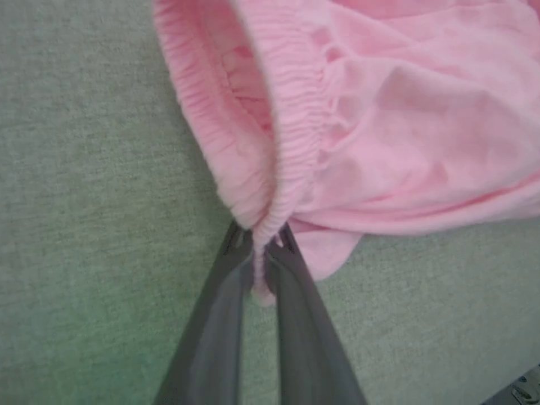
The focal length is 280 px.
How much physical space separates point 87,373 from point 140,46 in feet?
0.405

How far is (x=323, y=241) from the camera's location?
11.6cm

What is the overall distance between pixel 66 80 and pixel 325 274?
127 millimetres

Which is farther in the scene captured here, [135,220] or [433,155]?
[433,155]

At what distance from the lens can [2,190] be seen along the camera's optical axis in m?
0.084

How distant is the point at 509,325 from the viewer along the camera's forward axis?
0.510 feet

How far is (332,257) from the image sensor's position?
0.388ft

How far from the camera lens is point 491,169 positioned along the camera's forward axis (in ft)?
0.473

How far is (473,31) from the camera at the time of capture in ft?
0.540

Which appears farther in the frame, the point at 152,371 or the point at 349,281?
the point at 349,281

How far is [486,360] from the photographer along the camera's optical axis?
0.148 meters

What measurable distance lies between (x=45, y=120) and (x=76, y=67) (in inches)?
0.94

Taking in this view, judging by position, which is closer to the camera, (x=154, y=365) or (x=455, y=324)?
(x=154, y=365)

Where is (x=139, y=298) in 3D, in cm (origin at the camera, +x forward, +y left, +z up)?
(9.5, 4.6, -3.4)

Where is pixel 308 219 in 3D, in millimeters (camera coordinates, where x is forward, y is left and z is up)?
(111, -15, -7)

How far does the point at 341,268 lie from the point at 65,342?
107 millimetres

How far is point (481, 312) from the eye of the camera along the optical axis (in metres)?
0.149

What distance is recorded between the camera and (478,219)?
144 millimetres

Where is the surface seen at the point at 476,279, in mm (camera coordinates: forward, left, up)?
(149, -107, -40)

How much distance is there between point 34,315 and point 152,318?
0.125 feet
